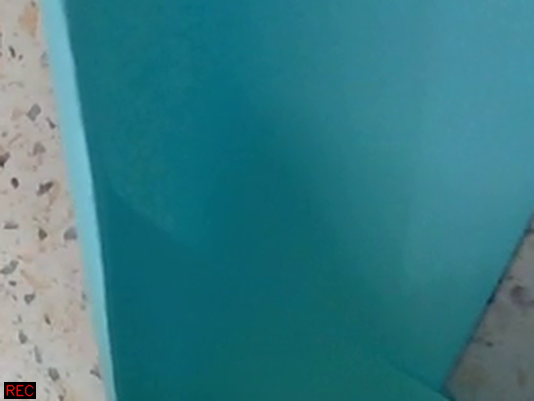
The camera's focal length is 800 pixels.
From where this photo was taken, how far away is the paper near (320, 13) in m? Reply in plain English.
The z-distance from the camera to the paper near (320, 13) is 0.108 m.
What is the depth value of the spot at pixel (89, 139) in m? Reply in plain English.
The camera is separated from the spot at pixel (89, 139) by 0.112 m.
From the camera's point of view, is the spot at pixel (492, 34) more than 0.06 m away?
Yes.
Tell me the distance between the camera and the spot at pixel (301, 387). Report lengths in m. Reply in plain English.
The estimated depth of the spot at pixel (301, 387) from the camera is 0.103 m.
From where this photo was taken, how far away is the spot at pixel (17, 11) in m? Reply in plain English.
By my estimate, the spot at pixel (17, 11) is 0.119 m from the camera.
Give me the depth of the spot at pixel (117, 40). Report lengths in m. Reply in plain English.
The spot at pixel (117, 40) lies at roughly 0.113 m from the camera.
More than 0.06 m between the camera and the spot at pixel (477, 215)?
Yes.
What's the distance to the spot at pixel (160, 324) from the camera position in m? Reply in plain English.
Looking through the camera, the spot at pixel (160, 324) is about 0.106 m away.
